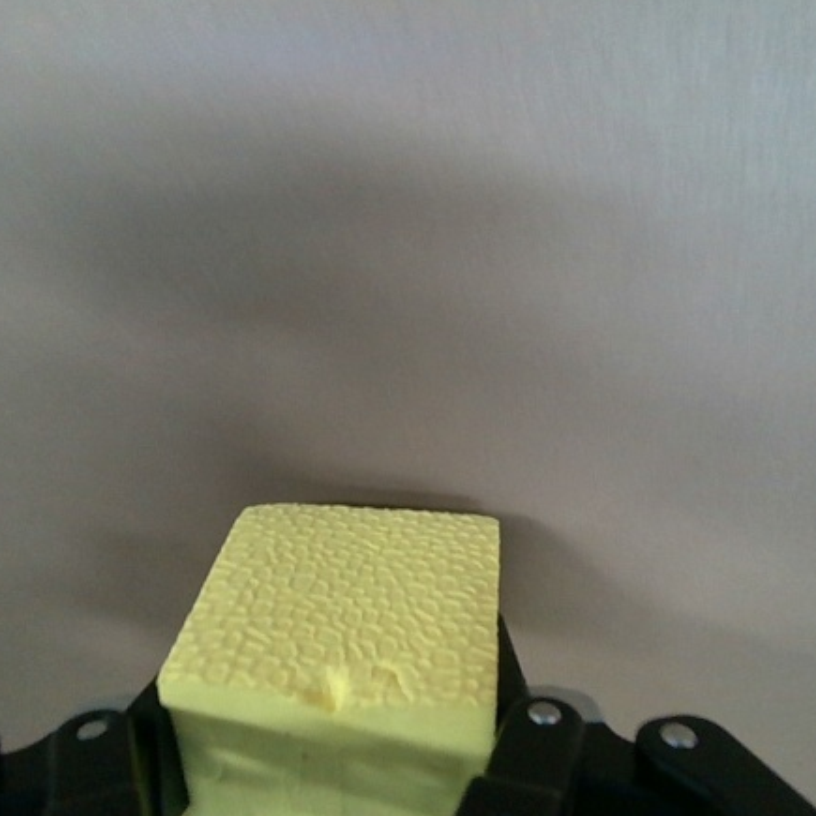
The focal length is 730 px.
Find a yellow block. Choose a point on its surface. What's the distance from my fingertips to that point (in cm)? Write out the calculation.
Where the fingertips would meet: pixel (350, 648), depth ~ 16.4 cm
Yellow block: pixel (329, 680), depth ~ 11.5 cm
Ahead = object depth - fingertip depth = 11.5 - 16.4 = -4.9 cm
Right of the fingertips ~ 0.0 cm
Down from the fingertips ~ -1.3 cm
Total distance = sqrt(ahead**2 + right**2 + down**2) = sqrt((-4.9)**2 + 0.0**2 + (-1.3)**2) = 5.1 cm
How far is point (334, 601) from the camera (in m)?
0.14
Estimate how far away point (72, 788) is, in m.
0.09
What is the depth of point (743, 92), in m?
0.14
